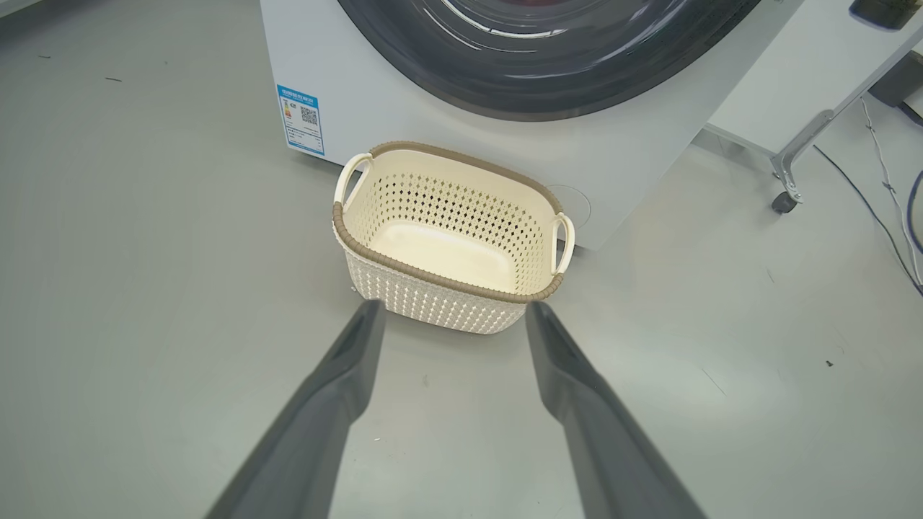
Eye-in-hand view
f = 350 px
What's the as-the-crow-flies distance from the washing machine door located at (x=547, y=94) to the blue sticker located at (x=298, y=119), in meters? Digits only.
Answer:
0.394
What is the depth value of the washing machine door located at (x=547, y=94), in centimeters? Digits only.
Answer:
40.0
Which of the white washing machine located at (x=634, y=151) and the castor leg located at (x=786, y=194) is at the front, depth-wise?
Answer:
white washing machine
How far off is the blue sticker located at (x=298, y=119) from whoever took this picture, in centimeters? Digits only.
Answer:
55.8
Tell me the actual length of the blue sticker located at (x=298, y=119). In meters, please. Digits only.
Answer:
0.103
